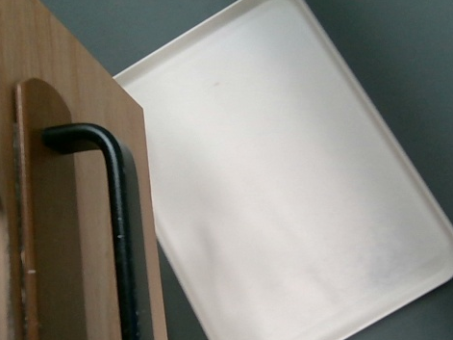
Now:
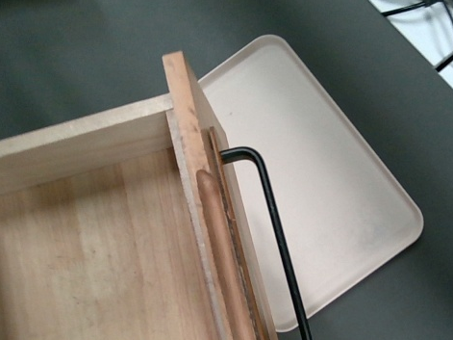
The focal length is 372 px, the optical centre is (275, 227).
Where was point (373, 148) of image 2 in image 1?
[402, 147]
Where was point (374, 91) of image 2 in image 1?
[411, 71]
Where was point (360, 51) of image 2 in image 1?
[397, 16]
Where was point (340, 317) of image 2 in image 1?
out of view
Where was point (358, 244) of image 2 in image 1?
[368, 275]
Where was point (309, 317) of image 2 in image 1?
out of view
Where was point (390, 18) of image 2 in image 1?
out of view
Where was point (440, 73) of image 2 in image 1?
out of view
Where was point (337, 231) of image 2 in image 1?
[340, 255]
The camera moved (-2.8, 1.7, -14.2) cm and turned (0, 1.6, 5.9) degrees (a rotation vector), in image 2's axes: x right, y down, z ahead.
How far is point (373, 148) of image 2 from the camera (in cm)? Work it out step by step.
Match in image 1: (402, 147)
Lens distortion: small
With the camera's turn undone = (402, 147) rotated by (0, -1.6, -5.9) degrees = (382, 136)
Shift in y = 136 - 148 = -12 px
Pixels from centre = 136 - 227 = -91 px
Depth = (focal length * move down - pixels from centre * move ahead) / shift = (372 * 1.7 - (-91) * (-14.2)) / (-12) = (632.4 - 1292.2) / (-12) = -659.8 / (-12) = 55.0 cm
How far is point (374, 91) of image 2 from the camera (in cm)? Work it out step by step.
Match in image 1: (411, 71)
Lens distortion: small
With the camera's turn undone = (411, 71) rotated by (0, -1.6, -5.9) degrees = (383, 60)
Shift in y = 60 - 91 = -31 px
Pixels from centre = 60 - 227 = -167 px
Depth = (focal length * move down - pixels from centre * move ahead) / shift = (372 * 1.7 - (-167) * (-14.2)) / (-31) = (632.4 - 2371.4) / (-31) = -1739 / (-31) = 56.1 cm
